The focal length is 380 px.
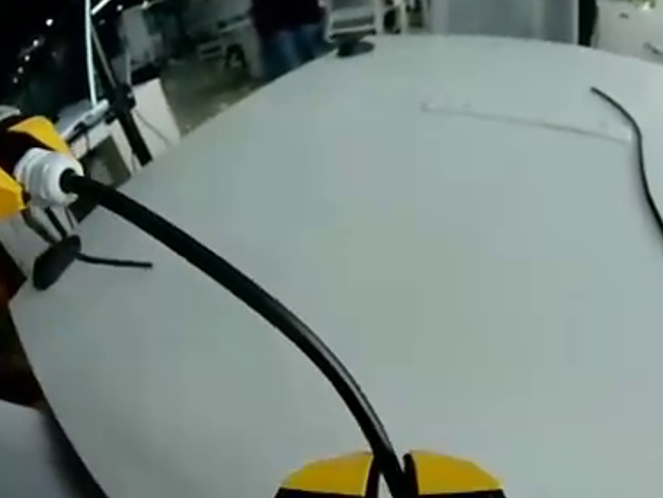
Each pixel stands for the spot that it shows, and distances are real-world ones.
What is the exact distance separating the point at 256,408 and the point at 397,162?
0.29 meters

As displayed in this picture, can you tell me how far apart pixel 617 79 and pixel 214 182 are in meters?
0.75

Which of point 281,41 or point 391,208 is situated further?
point 281,41

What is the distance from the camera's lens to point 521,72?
1.939 feet

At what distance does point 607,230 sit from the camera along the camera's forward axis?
0.26 meters

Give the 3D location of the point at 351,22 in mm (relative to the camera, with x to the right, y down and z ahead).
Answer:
(101, -1777, 2569)

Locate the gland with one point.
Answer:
[59,176]

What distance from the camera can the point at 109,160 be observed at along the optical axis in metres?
1.88

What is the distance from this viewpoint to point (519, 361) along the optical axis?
0.20 meters

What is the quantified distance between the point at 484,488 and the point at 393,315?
7.13 inches

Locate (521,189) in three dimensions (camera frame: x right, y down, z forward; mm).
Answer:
(178, -59, 322)

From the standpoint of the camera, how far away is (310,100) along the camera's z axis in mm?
652

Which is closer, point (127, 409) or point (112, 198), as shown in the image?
point (112, 198)

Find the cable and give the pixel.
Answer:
[262, 299]

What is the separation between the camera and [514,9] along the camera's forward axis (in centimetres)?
80.9

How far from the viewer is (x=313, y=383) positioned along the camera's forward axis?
226mm

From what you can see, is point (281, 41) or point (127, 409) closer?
point (127, 409)

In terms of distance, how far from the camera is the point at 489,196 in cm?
32.4

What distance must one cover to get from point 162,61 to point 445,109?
17.498ft
